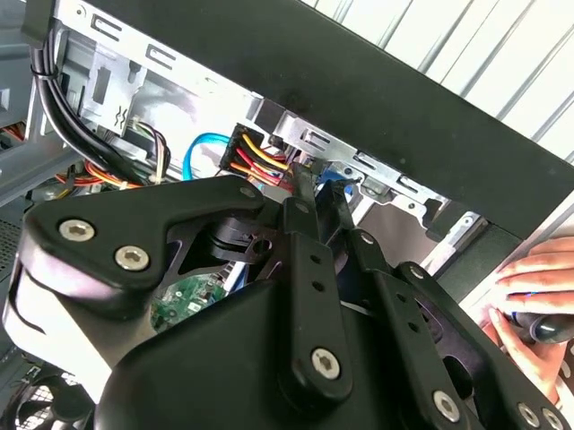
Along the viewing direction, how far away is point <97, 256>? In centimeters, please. The range from the camera to point <97, 256> is 6.6 centimeters.
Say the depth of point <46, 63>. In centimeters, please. In this image, the depth of point <46, 63> is roughly 17.1 centimeters.
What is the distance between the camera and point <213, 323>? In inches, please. Point <213, 323> has a depth from the camera of 2.7 inches.
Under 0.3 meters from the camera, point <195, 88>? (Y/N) Y
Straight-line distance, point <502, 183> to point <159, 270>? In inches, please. distance from point <502, 183> to point <159, 270> is roughly 5.5 inches
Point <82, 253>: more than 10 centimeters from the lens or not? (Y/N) N
